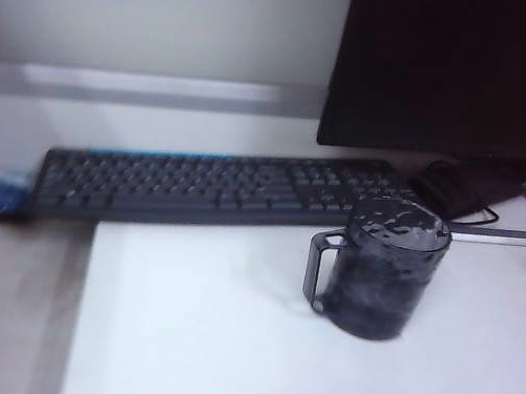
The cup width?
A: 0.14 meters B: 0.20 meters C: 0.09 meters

C

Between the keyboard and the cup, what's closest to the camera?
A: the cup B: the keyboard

A

